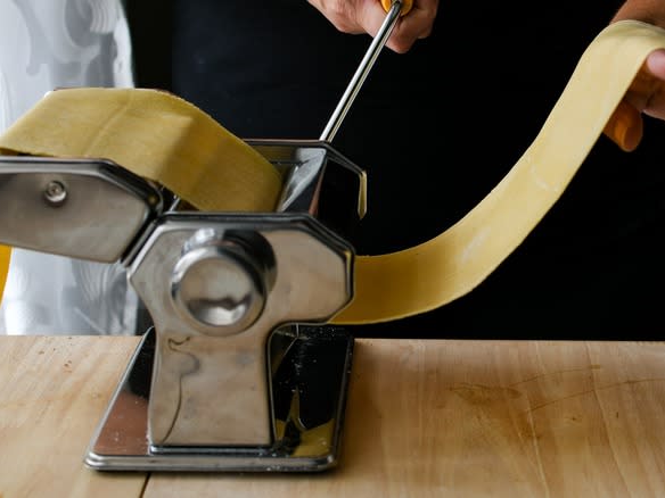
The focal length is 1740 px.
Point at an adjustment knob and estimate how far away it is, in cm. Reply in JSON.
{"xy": [221, 281], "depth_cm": 82.7}
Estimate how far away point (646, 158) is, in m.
1.21
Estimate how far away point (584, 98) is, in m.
0.86
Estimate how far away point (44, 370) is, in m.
0.96
